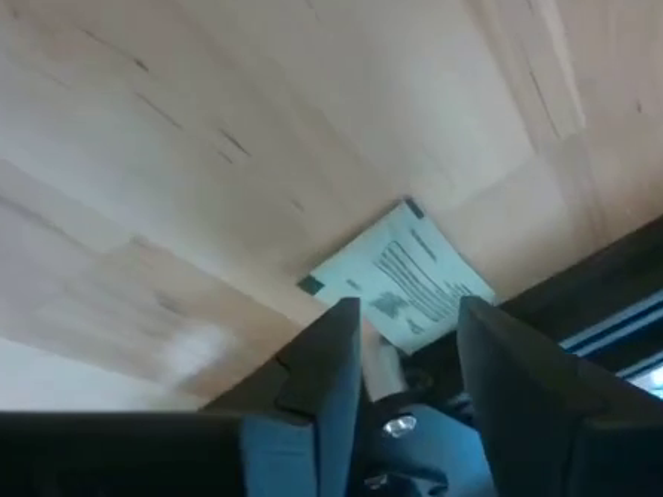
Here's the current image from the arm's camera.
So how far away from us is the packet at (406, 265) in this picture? roughly 4.9 inches
